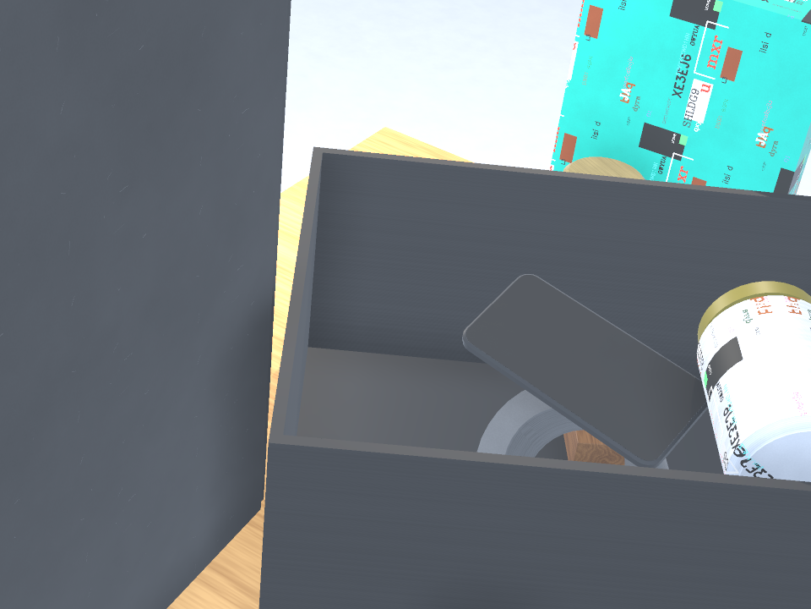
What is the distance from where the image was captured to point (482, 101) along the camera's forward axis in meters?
3.41

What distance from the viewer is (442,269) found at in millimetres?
936

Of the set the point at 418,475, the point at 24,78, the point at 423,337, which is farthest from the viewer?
the point at 423,337

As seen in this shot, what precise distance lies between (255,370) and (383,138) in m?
0.54

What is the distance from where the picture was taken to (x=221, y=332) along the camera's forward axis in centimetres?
70.4

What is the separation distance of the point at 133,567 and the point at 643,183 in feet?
1.40

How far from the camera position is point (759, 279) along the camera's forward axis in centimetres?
93.6

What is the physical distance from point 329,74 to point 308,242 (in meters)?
2.72

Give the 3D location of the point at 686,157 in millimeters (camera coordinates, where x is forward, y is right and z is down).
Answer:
(1005, 217, -113)

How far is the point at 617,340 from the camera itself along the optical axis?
0.81 meters

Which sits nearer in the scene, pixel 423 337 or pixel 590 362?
pixel 590 362

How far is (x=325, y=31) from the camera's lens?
3662 mm

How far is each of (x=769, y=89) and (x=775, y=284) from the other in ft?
0.78

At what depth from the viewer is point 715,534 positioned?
0.68 metres

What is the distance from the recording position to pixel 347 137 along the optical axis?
125.26 inches

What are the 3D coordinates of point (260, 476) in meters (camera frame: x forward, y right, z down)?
(0.822, -0.091, 0.108)

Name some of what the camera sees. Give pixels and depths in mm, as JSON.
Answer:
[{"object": "jar", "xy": [759, 379], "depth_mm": 702}]

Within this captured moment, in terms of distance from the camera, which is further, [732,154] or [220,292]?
[732,154]
